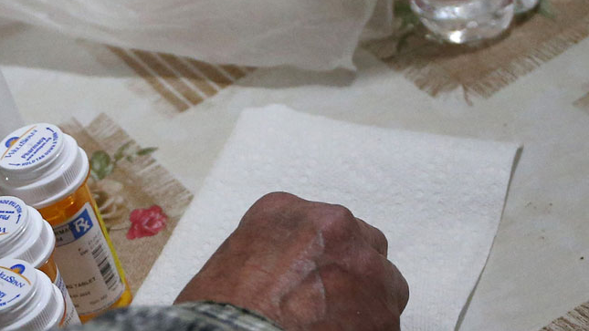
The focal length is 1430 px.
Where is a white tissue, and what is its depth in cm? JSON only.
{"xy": [378, 191], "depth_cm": 57.3}
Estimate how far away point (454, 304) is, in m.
0.52
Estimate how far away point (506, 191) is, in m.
0.56
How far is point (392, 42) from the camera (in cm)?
64.6
